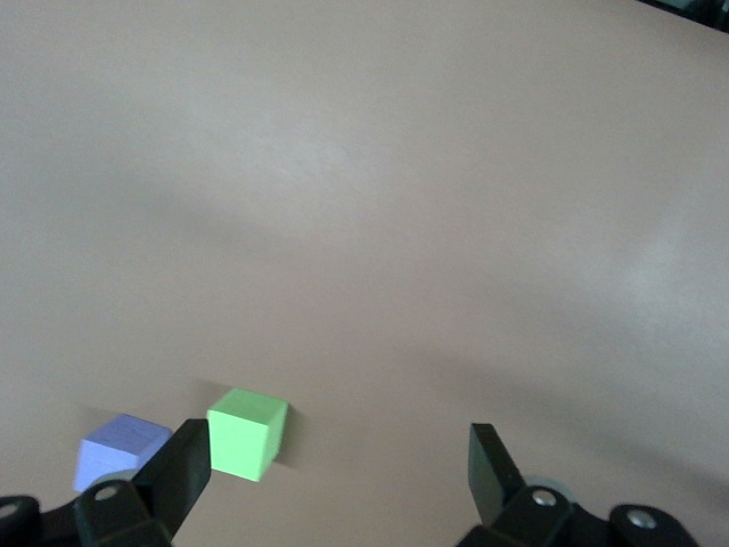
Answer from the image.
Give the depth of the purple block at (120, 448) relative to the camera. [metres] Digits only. 0.446
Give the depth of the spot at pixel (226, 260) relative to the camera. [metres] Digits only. 0.463
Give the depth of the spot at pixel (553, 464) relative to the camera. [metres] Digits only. 0.446
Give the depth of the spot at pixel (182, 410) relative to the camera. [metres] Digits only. 0.491
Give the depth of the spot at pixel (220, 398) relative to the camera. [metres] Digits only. 0.484
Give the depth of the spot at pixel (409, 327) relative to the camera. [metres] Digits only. 0.447
